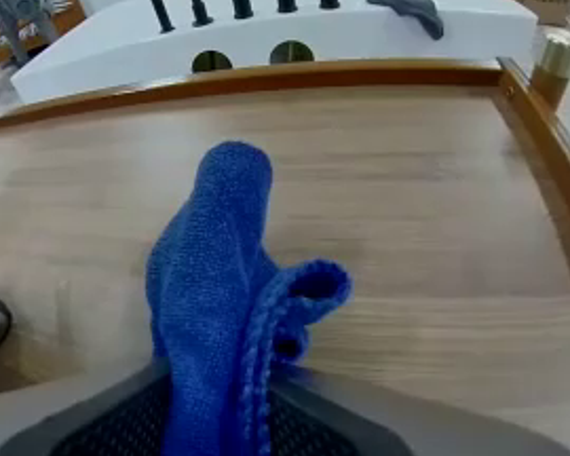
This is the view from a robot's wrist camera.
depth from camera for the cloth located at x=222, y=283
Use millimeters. 97
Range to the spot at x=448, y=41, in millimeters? 646
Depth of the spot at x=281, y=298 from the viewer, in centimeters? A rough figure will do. 10
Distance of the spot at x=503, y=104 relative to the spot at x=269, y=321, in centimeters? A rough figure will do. 20
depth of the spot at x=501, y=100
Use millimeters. 184
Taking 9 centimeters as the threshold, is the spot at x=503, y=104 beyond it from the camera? Yes
